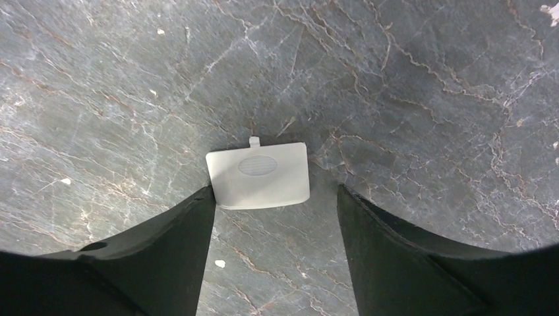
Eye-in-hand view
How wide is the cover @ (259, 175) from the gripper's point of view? Roughly 5 cm
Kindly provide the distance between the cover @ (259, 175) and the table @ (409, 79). Roughly 8 cm
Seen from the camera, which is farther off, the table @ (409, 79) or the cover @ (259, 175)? The cover
